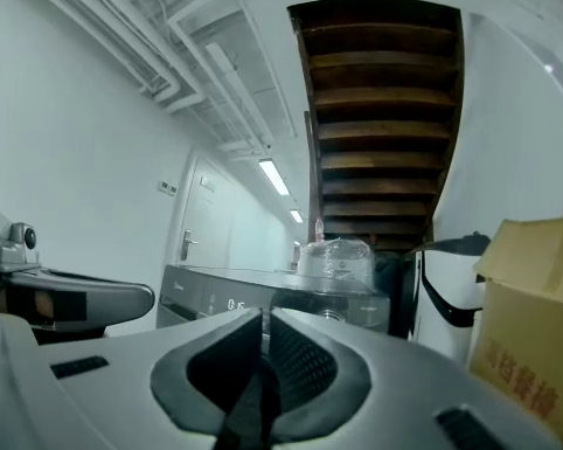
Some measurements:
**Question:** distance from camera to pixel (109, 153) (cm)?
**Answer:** About 89.9 cm

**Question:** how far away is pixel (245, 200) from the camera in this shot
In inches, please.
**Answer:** About 115.2 in

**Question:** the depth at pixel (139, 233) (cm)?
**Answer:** About 119.4 cm

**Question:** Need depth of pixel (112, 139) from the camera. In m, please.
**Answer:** About 0.906 m

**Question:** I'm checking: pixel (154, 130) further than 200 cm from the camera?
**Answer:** No

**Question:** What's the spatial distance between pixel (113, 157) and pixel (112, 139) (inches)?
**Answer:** About 5.5 in

